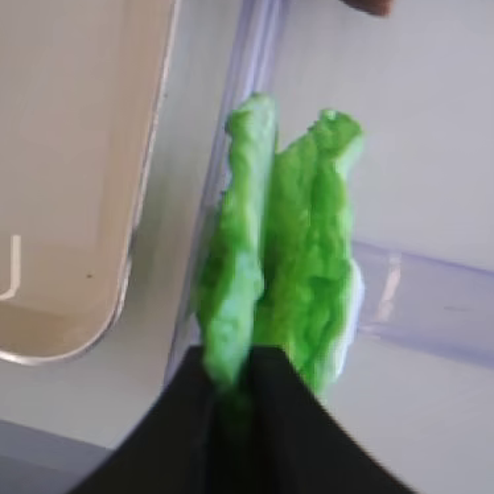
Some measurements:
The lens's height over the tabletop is twenty-three centimetres.
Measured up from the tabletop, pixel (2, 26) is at zero centimetres.
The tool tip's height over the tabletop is twelve centimetres.
